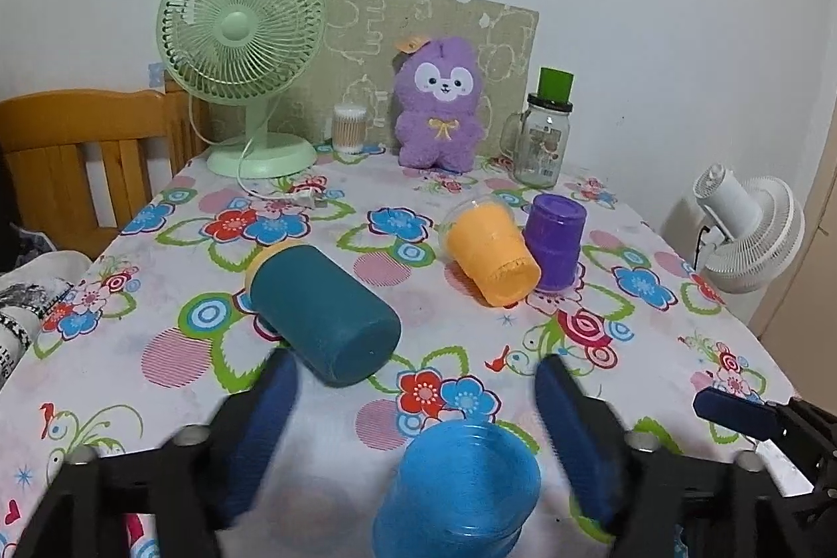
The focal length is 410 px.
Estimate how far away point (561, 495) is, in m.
0.195
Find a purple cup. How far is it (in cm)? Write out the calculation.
Location: (554, 220)
Edges: (542, 291), (560, 195)
Span in the image = sqrt((560 - 542)**2 + (291 - 195)**2) = 98 px
Physical span ~ 9.1 cm
Distance from the camera = focal length * physical span / span in the image = 410 * 9.1 / 98 = 38.1 cm
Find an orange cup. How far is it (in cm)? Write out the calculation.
Location: (480, 235)
Edges: (464, 203), (514, 302)
Span in the image = sqrt((514 - 464)**2 + (302 - 203)**2) = 111 px
Physical span ~ 9.7 cm
Distance from the camera = focal length * physical span / span in the image = 410 * 9.7 / 111 = 35.8 cm
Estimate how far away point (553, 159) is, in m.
0.584
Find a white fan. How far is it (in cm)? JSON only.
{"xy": [757, 235], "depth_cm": 61.8}
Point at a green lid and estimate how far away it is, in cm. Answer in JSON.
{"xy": [554, 85], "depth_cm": 54.6}
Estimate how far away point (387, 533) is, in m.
0.141
